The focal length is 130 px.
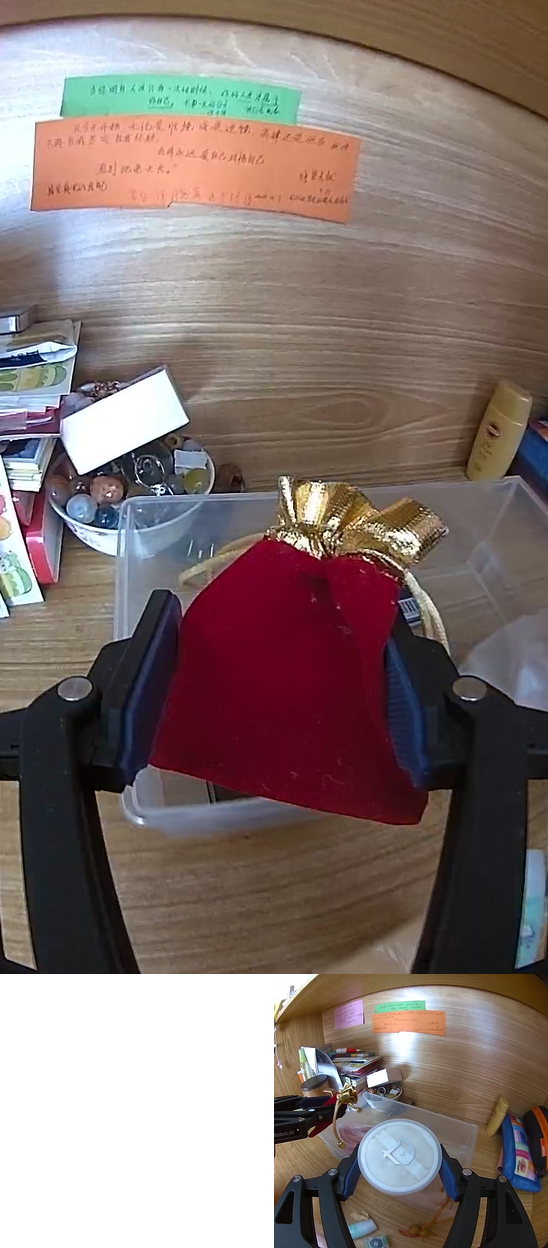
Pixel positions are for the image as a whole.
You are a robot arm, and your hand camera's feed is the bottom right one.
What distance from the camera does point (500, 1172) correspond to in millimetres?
210

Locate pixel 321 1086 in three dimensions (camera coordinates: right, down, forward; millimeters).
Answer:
(-235, -68, 283)

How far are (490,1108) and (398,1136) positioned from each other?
1.010 feet

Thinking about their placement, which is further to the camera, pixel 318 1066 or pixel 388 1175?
pixel 318 1066

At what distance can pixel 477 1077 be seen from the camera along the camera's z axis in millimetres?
283

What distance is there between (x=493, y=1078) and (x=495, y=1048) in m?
0.076

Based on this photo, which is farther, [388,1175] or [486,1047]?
[486,1047]

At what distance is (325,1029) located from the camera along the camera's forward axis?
360 millimetres

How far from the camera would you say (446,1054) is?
288 mm

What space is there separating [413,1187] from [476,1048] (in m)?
0.300

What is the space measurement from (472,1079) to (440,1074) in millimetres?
84

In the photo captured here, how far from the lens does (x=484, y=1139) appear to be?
0.291 m

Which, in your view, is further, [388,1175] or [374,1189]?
[374,1189]

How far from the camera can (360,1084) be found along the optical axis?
33.2cm

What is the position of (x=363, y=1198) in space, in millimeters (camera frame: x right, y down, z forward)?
(-76, 148, 173)

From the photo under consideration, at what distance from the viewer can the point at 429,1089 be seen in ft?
1.172

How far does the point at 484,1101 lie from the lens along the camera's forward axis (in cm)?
30.5
